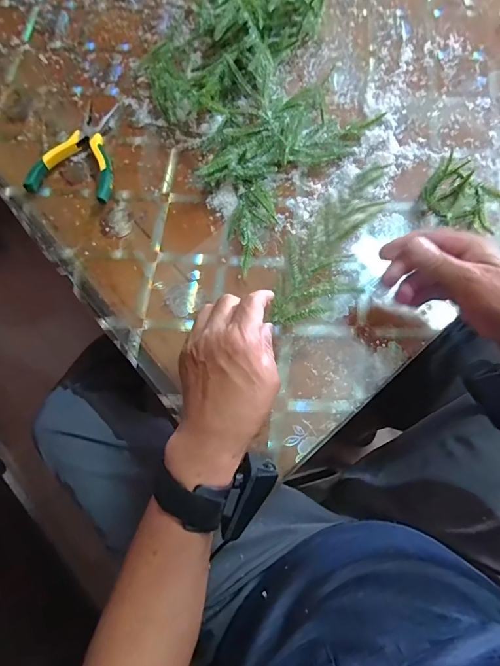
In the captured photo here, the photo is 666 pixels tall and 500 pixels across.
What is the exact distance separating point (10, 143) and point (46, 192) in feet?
0.314

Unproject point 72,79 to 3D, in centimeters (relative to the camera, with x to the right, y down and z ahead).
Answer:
(-24.0, -34.4, 53.8)

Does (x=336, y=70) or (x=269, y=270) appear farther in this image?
(x=336, y=70)

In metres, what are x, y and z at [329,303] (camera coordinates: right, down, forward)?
(0.090, -0.034, 0.450)

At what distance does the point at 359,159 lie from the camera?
500 millimetres

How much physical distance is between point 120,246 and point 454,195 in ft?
1.310

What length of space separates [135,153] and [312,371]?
354 mm

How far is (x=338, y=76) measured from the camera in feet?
1.766

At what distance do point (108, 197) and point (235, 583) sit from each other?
0.473m

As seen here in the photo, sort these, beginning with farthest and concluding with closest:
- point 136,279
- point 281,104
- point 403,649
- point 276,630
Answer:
1. point 281,104
2. point 136,279
3. point 276,630
4. point 403,649

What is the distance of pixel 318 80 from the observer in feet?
1.754

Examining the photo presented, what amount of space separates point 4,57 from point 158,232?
13.94 inches

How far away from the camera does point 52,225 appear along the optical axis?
0.474 m

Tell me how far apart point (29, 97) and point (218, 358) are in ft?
1.596

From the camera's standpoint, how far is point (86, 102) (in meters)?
0.524

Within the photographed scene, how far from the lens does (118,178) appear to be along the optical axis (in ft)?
1.622

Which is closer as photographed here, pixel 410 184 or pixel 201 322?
pixel 201 322

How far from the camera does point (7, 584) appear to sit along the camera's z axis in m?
0.745

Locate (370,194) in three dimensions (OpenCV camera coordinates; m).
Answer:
(0.147, -0.169, 0.483)

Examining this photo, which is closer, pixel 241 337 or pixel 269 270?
pixel 241 337

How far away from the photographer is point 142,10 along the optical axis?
1.896 ft

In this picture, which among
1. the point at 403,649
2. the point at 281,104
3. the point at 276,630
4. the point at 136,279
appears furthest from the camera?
the point at 281,104

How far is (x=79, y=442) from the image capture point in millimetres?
499
